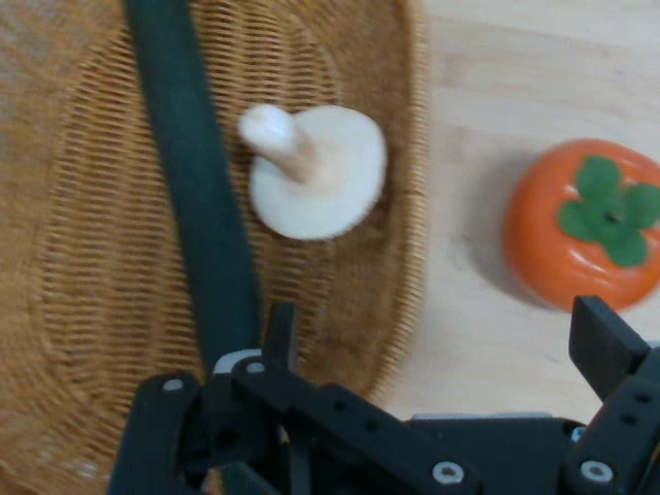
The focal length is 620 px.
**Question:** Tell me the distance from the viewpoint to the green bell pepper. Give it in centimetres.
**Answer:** I don't see a green bell pepper.

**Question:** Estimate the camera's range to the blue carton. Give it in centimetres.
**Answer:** There isn't a blue carton in this view.

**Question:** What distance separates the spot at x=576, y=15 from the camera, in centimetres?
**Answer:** The range from the camera to the spot at x=576, y=15 is 37.9 cm.

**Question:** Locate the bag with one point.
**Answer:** I can't tell, because I don't see any bag.

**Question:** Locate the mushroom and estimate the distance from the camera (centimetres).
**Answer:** x=315, y=170, 31.2 cm

